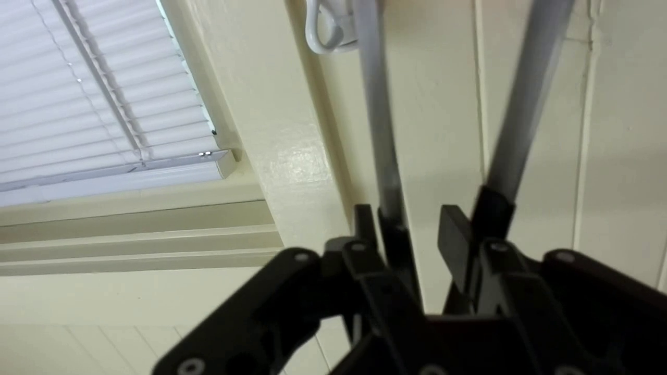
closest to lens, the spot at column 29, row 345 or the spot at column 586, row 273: The spot at column 586, row 273.
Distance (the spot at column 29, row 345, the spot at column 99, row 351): 6.9 inches.
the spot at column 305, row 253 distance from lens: 4.7 inches.
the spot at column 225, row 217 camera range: 22.7 inches.
